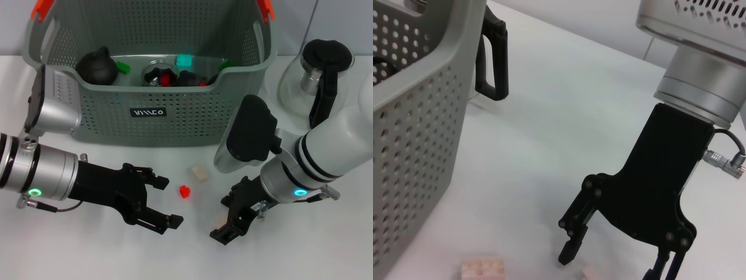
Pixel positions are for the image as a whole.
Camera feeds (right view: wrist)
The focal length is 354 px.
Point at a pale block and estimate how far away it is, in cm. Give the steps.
Position in the image: (482, 270)
Opposite edges: (460, 268), (504, 268)
Apparent span = 504 − 460 = 44 px
Actual span ≈ 3.1 cm
Depth = focal length × actual span / apparent span = 354 × 3.1 / 44 = 24.9 cm
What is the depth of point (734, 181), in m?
0.475
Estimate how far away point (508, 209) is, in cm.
32.8
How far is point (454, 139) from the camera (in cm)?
27.4
